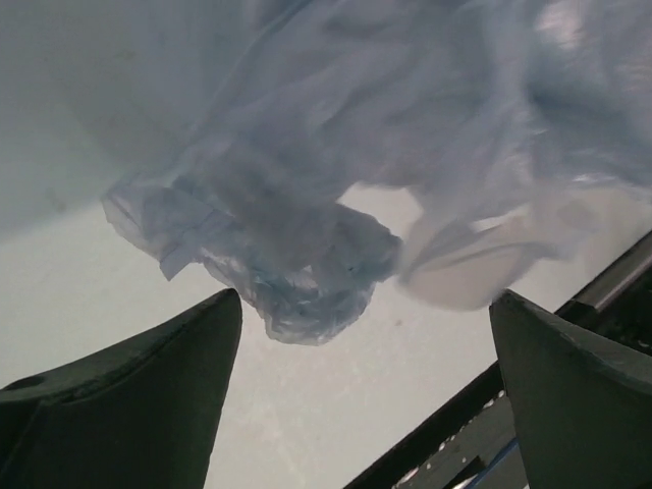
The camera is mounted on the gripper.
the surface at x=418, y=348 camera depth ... 29.6 centimeters
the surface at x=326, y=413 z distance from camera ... 27.3 centimeters
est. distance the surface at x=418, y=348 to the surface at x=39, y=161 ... 23.4 centimeters
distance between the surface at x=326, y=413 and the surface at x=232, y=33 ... 21.7 centimeters
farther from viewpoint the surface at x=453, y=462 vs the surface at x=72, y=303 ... the surface at x=453, y=462
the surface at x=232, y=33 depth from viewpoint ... 20.3 centimeters
